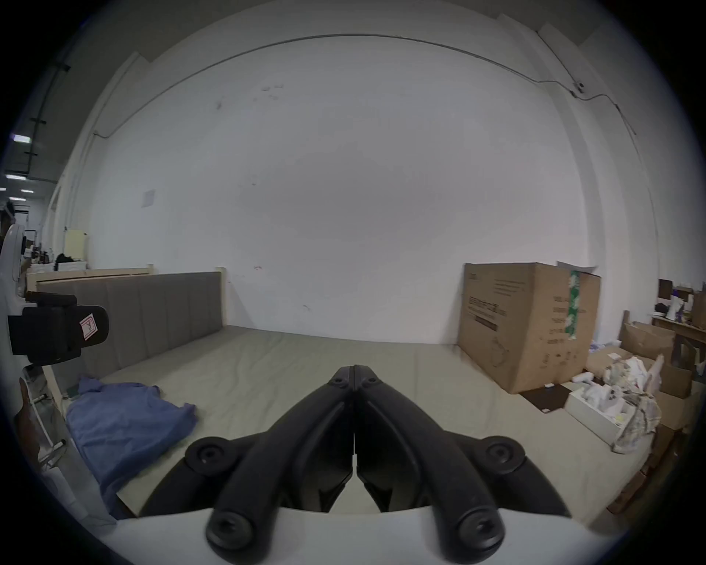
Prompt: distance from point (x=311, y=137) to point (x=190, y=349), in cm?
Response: 140.1 centimeters

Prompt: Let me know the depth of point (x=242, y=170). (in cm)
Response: 115.7 centimeters

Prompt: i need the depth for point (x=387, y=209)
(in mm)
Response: 1142 millimeters

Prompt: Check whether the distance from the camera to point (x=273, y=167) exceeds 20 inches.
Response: Yes

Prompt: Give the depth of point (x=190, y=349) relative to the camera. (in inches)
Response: 30.1 inches

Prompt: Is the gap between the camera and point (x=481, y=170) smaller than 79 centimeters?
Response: No

